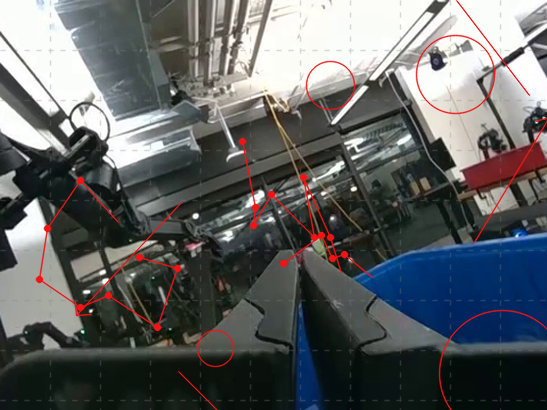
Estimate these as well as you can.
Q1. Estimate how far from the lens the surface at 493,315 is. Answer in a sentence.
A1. The distance between the lens and the surface at 493,315 is 0.482 metres.

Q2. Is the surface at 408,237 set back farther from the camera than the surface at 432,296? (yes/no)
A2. Yes

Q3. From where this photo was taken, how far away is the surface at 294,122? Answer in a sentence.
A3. The estimated depth of the surface at 294,122 from the camera is 5.590 metres.

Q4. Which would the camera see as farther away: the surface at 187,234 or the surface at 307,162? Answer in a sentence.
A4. Between the surface at 307,162 and the surface at 187,234, the one that lies farther from the camera is the surface at 307,162.

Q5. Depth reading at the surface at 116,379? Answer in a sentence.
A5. The photo places the surface at 116,379 at a depth of 0.034 metres.

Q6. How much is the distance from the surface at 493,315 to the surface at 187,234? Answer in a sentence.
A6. The surface at 187,234 lies at a distance from the surface at 493,315 of about 0.645 metres.

